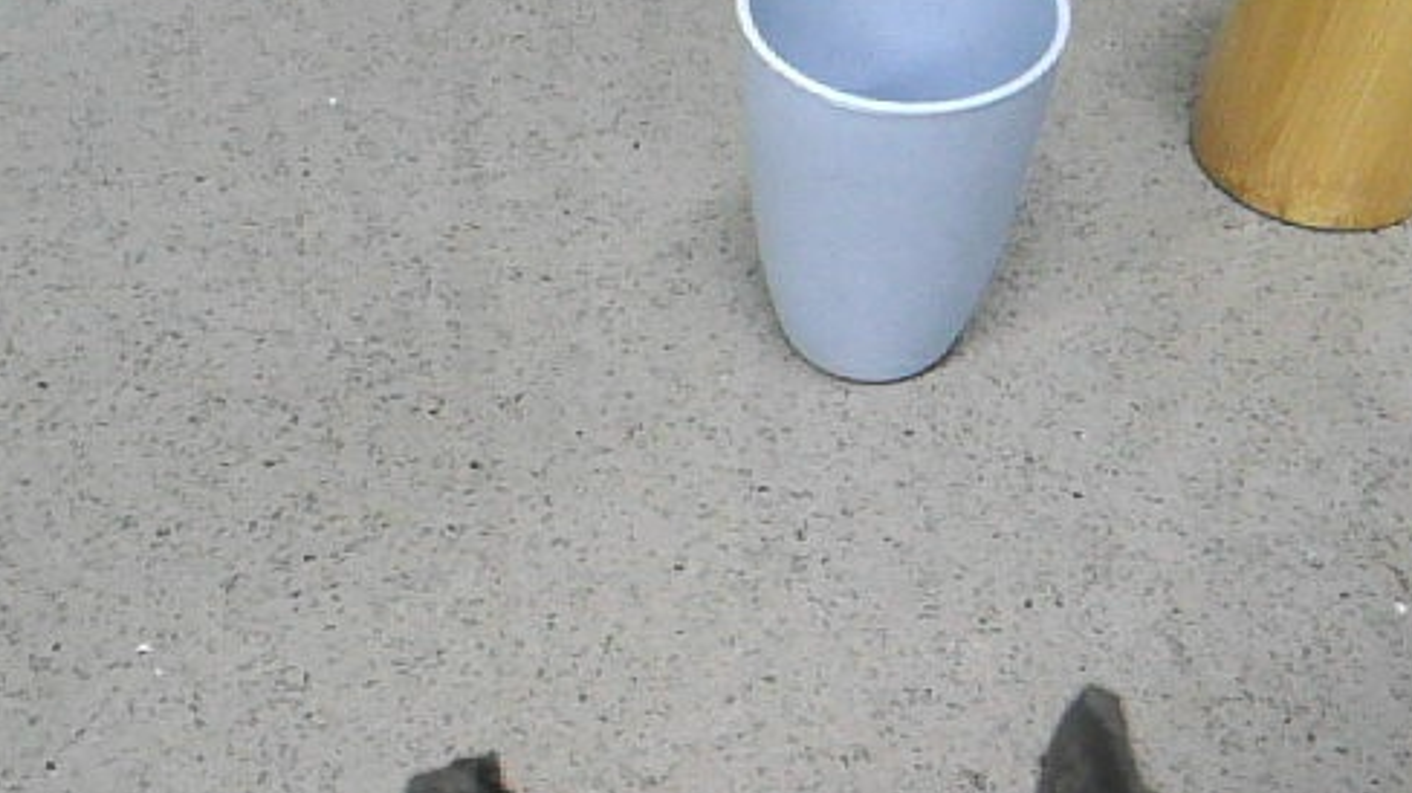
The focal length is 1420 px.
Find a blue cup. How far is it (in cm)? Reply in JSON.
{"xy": [907, 36], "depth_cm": 37.5}
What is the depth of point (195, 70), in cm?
47.5
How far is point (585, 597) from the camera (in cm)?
36.0
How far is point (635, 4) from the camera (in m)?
0.506
